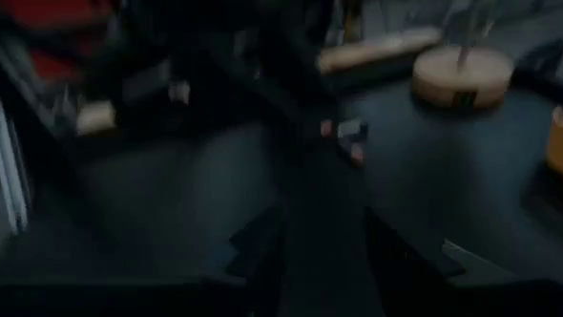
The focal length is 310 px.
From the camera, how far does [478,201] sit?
309 millimetres

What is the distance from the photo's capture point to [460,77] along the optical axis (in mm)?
449

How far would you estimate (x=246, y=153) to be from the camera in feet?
1.414

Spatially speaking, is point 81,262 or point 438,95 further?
point 438,95

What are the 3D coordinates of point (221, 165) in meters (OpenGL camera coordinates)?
(-0.079, -0.009, -0.417)

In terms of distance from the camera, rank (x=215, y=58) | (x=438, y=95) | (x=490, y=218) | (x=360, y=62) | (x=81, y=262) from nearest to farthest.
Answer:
(x=215, y=58) → (x=490, y=218) → (x=81, y=262) → (x=438, y=95) → (x=360, y=62)

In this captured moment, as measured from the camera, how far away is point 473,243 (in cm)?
27.4

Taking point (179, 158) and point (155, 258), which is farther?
point (179, 158)

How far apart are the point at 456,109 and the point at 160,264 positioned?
435mm

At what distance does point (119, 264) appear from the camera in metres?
0.313

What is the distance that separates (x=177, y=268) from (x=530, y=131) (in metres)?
0.448

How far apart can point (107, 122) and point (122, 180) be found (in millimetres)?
180

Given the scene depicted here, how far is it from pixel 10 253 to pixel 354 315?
36.6cm

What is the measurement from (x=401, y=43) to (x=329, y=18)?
17.78 inches

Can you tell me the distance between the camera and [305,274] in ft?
0.905

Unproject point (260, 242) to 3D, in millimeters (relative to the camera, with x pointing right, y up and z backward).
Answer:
(-5, -20, -73)

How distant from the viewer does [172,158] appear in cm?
44.6

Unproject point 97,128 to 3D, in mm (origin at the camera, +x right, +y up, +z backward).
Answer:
(-304, 50, -523)

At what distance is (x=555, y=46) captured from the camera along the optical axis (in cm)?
47.3

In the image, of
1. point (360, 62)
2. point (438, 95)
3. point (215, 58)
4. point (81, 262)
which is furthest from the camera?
point (360, 62)

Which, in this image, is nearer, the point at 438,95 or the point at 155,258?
the point at 155,258

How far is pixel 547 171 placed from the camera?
32.7 centimetres

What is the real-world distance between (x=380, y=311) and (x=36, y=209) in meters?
0.421
